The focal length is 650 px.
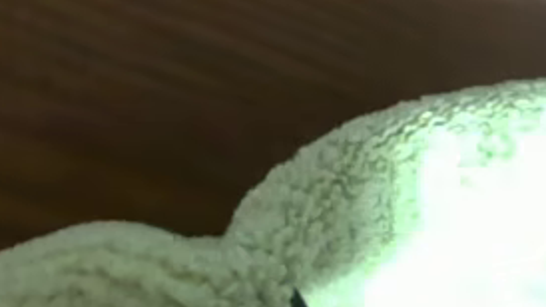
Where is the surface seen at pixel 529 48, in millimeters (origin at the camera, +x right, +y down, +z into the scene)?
(103, -43, 263)

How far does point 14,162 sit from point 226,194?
0.192 feet

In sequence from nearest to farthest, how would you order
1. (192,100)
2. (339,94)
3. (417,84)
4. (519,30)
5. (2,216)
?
(2,216) → (192,100) → (339,94) → (417,84) → (519,30)

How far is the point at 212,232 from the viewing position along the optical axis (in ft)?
0.586

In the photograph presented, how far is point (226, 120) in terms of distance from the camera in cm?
17.7

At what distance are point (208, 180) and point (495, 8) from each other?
140mm

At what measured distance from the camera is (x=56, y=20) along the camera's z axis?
0.477 feet

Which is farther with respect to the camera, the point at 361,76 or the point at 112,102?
the point at 361,76

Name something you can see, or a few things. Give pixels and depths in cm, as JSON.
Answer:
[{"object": "cloth", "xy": [258, 300], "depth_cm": 8.2}]

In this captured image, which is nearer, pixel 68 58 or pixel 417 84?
pixel 68 58

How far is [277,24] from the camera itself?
18.5 cm

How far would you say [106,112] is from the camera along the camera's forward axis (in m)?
0.156

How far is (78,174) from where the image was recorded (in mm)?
153

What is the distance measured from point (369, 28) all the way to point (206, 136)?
7.0 centimetres

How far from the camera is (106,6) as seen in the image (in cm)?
15.3

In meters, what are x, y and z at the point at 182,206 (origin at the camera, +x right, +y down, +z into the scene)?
(-0.024, 0.014, 0.172)

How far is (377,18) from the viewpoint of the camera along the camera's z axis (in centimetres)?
20.9
